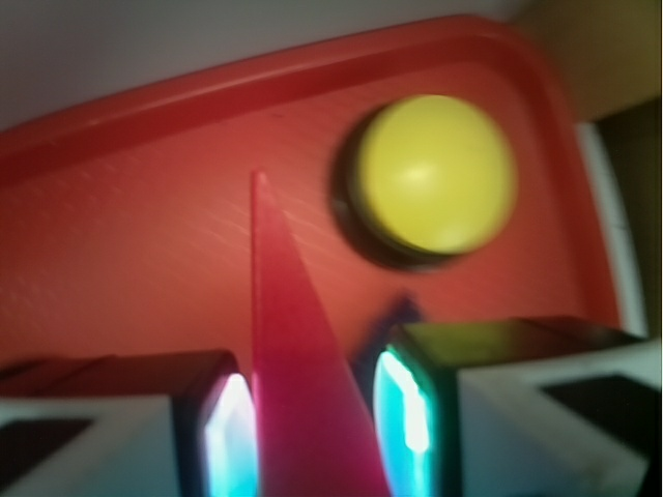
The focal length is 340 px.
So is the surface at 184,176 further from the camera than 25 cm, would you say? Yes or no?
no
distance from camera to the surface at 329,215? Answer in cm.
16.4 cm
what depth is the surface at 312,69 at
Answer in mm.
151 mm
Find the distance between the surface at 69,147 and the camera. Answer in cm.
13.8 cm
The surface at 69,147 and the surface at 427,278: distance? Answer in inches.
6.9 in
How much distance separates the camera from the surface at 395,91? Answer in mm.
172 mm
